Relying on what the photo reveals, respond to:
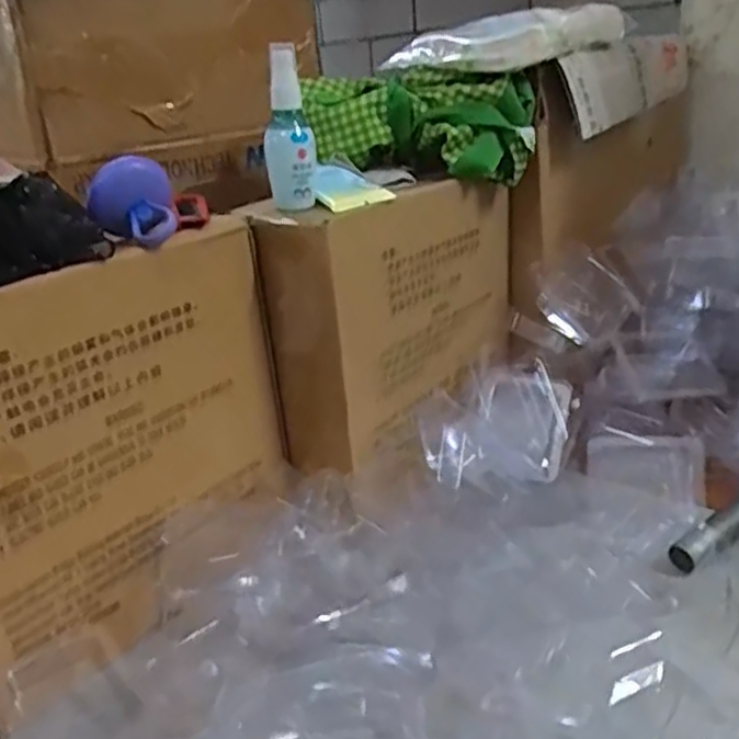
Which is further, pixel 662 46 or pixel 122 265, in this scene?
pixel 662 46

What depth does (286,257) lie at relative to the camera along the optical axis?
0.596m

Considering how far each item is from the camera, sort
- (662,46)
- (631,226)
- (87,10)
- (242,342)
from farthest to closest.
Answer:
(662,46), (631,226), (87,10), (242,342)

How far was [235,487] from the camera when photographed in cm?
62.8

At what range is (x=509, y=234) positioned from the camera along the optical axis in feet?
2.575

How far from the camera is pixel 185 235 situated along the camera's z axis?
1.811ft

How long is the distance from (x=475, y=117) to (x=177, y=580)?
458mm

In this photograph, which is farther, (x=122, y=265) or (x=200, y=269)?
(x=200, y=269)

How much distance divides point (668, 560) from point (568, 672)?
0.151 m

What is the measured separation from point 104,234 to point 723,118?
2.596 ft

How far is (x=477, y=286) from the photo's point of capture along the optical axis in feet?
2.478

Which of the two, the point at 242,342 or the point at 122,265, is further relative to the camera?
the point at 242,342

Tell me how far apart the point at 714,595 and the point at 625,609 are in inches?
2.68

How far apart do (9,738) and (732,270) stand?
72.8 centimetres

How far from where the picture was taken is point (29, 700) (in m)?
0.495

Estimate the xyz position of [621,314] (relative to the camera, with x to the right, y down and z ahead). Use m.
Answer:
(0.244, -0.054, 0.755)

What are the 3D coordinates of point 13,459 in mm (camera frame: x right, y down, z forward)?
(-219, 56, 477)

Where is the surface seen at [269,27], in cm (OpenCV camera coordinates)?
(-10.7, -36.5, 83.1)

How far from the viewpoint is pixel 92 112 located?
29.37 inches

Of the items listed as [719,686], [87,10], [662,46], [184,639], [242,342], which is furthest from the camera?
[662,46]

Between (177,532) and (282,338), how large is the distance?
0.172m

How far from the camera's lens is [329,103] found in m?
0.729

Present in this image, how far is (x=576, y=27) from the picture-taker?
70.3 cm
